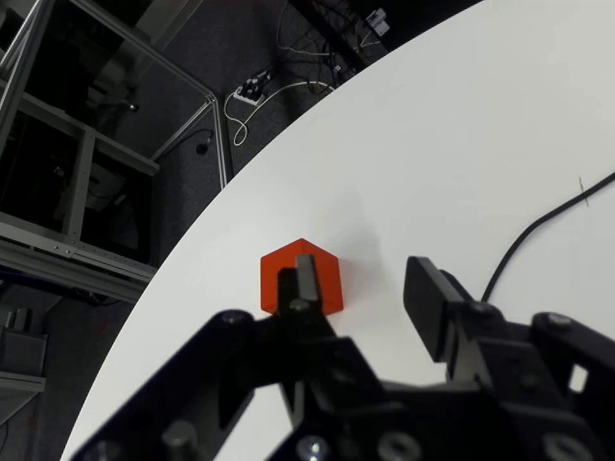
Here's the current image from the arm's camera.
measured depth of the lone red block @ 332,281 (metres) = 0.41
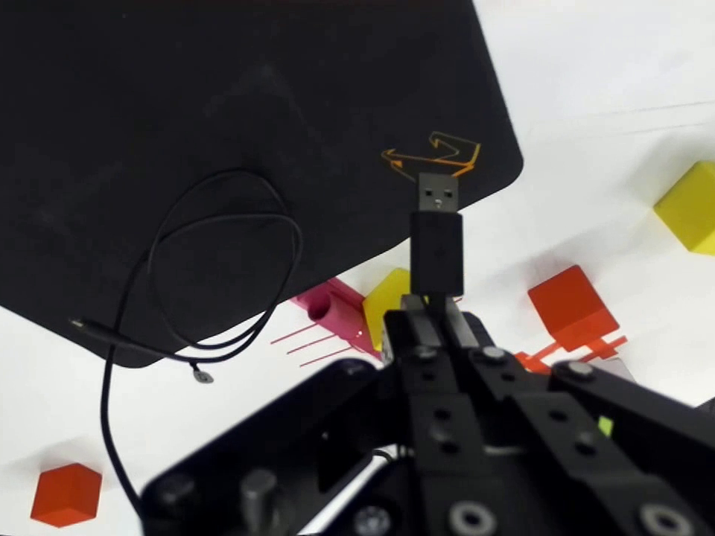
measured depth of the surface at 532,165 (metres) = 0.39
